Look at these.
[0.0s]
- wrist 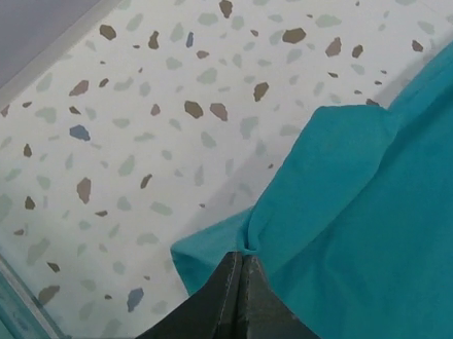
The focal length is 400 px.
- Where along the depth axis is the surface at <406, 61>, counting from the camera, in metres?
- 0.342 meters
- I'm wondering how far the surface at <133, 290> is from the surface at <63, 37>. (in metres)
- 0.250 meters
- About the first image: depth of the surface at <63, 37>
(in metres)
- 0.403 meters
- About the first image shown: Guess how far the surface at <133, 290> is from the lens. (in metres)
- 0.320 meters
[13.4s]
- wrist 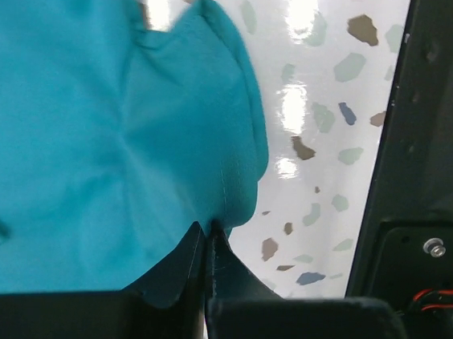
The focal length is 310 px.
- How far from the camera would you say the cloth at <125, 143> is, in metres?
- 0.193 meters
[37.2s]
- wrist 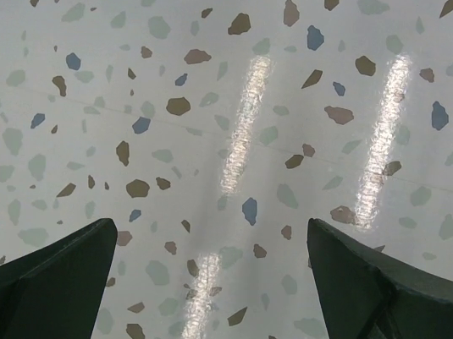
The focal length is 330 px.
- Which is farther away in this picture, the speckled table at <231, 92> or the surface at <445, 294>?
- the speckled table at <231, 92>
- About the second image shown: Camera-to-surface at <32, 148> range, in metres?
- 0.196 meters
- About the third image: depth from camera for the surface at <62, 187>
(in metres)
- 0.266 meters
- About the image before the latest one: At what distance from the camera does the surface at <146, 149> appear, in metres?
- 0.192 meters
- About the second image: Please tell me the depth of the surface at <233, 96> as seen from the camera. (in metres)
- 0.181 meters
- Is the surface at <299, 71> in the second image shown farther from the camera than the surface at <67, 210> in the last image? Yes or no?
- no
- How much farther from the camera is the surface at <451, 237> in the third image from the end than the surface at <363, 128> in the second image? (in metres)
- 0.095 meters
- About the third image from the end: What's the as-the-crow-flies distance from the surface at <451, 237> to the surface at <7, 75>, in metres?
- 0.412 meters
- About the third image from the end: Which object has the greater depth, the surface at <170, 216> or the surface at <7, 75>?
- the surface at <7, 75>
